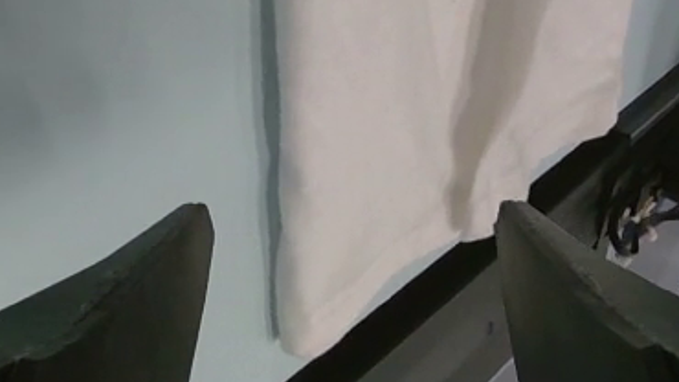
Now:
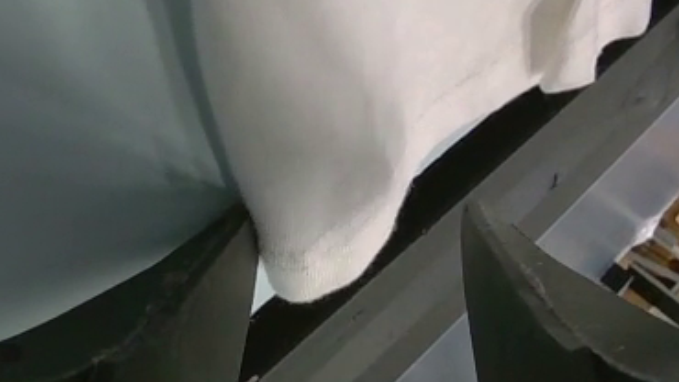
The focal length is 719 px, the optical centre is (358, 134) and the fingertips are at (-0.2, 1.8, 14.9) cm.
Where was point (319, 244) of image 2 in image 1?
[318, 312]
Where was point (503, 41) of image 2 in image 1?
[433, 208]
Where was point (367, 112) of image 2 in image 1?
[354, 238]
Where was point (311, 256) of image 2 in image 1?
[312, 318]
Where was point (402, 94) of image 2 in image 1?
[371, 229]
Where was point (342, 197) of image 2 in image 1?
[332, 283]
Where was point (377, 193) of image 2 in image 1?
[354, 284]
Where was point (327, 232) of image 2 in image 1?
[323, 305]
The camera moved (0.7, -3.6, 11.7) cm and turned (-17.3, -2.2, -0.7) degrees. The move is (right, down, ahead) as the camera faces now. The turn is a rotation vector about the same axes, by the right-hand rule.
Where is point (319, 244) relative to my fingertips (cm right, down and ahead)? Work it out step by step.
Same point in image 1: (318, 312)
Lens distortion: small
With the camera's turn undone = (318, 312) rotated by (17.3, 2.2, 0.7) degrees = (346, 91)
Shift in y = 91 - 244 = -153 px
Pixels from centre = 91 - 134 = -43 px
Depth = (focal length * move down - pixels from centre * move ahead) / shift = (719 * (-3.6) - (-43) * 11.7) / (-153) = (-2588.4 - (-503.1)) / (-153) = -2085.3 / (-153) = 13.6 cm
Right of the camera = (x - centre x) * depth / focal length = (319 - 358) * 13.6 / 719 = -0.7 cm
Down from the camera = (y - centre y) * depth / focal length = (244 - 134) * 13.6 / 719 = 2.1 cm
From the fingertips = (right, down, depth) - fingertips = (-0.7, 2.1, 13.6) - (-0.2, 1.8, 14.9) = (-0.5, 0.3, -1.3) cm
Between the fingers? yes
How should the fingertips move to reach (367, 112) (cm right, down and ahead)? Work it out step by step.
Same point in image 1: (354, 238)
Lens distortion: small
With the camera's turn undone = (354, 238) rotated by (17.3, 2.2, 0.7) degrees = (382, 19)
Shift in y = 19 - 112 = -93 px
Pixels from centre = 19 - 134 = -115 px
Depth = (focal length * move down - pixels from centre * move ahead) / shift = (719 * (-3.6) - (-115) * 11.7) / (-93) = (-2588.4 - (-1345.5)) / (-93) = -1242.9 / (-93) = 13.4 cm
Right of the camera = (x - centre x) * depth / focal length = (367 - 358) * 13.4 / 719 = 0.2 cm
Down from the camera = (y - centre y) * depth / focal length = (112 - 134) * 13.4 / 719 = -0.4 cm
From the fingertips = (right, down, depth) - fingertips = (0.2, -0.4, 13.4) - (-0.2, 1.8, 14.9) = (0.4, -2.2, -1.5) cm
Between the fingers? no
